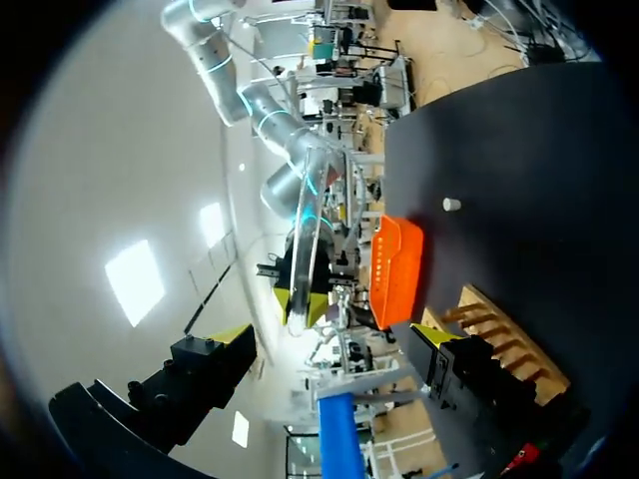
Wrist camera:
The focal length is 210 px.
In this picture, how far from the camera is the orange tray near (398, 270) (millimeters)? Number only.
470
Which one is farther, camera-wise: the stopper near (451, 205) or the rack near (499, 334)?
stopper
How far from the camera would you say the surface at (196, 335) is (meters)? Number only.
2.133
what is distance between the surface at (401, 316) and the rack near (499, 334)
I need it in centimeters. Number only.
34.3
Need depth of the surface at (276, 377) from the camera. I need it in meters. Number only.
4.509
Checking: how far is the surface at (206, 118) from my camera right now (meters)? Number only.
2.402
